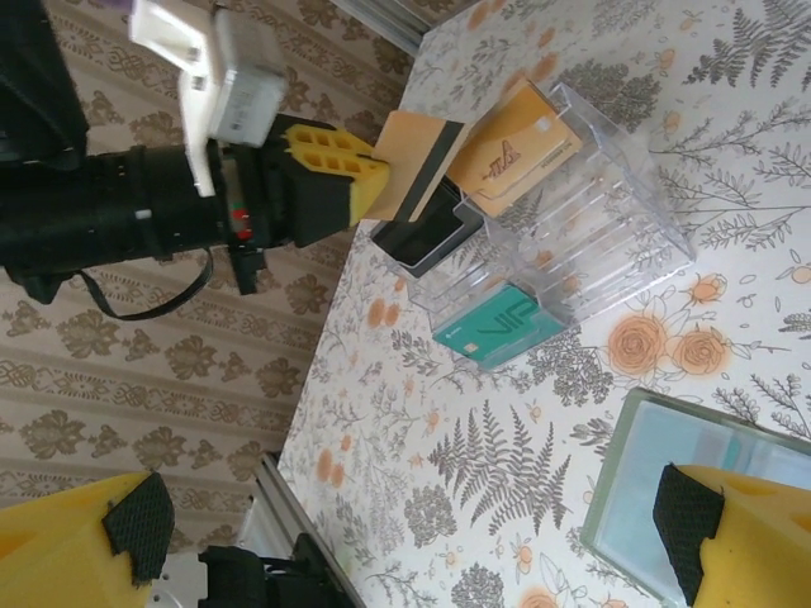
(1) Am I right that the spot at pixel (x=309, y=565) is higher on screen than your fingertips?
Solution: No
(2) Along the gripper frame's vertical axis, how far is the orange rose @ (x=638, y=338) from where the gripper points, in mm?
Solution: Down 86 millimeters
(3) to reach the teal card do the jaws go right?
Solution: Yes
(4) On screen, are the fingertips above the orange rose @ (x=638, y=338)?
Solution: No
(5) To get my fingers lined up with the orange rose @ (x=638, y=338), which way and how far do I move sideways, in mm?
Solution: Right 151 millimeters
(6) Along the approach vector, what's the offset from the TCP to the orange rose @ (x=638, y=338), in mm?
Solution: 213 millimeters
